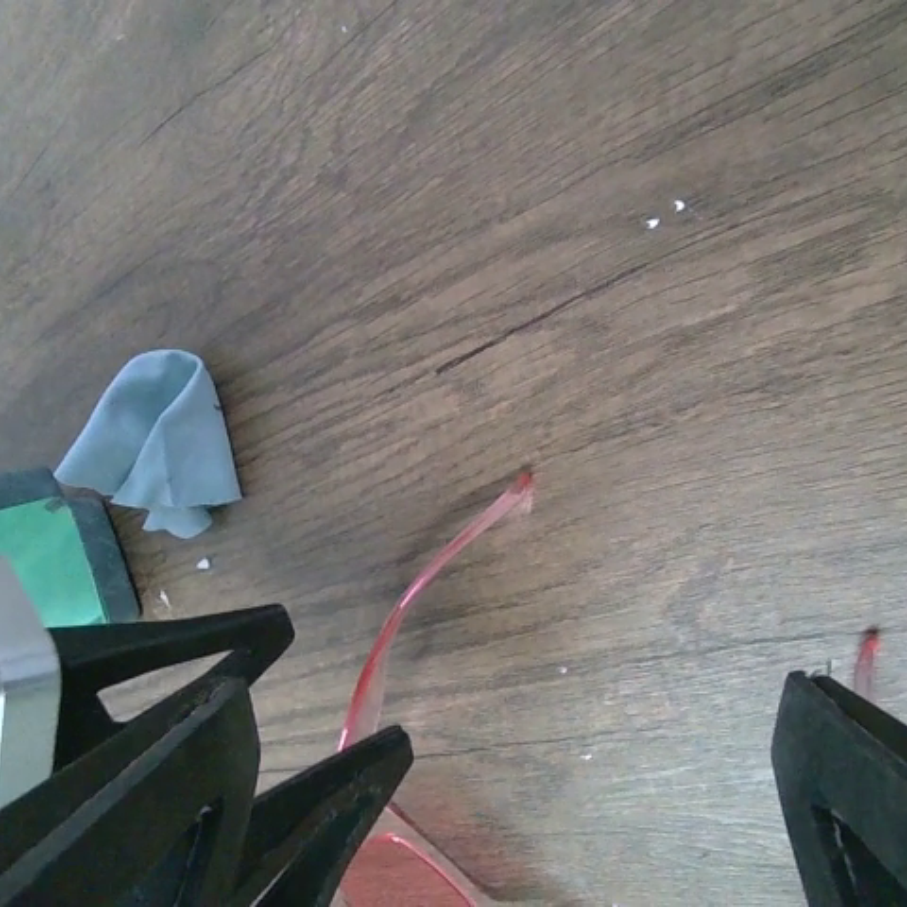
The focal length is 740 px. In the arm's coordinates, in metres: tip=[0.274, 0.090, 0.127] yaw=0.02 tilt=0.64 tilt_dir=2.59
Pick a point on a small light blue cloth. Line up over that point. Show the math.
Small light blue cloth: pixel (152, 448)
Spot straight below the gripper: (749, 544)
Offset right in the picture ≈ -0.216 m
Offset up in the picture ≈ 0.016 m
Picture right, in the arm's axes = (cos(yaw), sin(yaw)) = (cos(0.02), sin(0.02)) = (1.000, 0.020)
Picture up, in the arm's axes = (-sin(yaw), cos(yaw)) = (-0.020, 1.000)
Move = offset right * picture right + offset up * picture up = -0.216 * (1.000, 0.020) + 0.016 * (-0.020, 1.000) = (-0.216, 0.012) m
New position = tip + move = (0.274, 0.090) + (-0.216, 0.012) = (0.058, 0.102) m
Length of the move = sqrt((-0.216)^2 + 0.012^2) = 0.216 m
Lined up to begin with (within 0.02 m)? 0.216 >= 0.02, so no
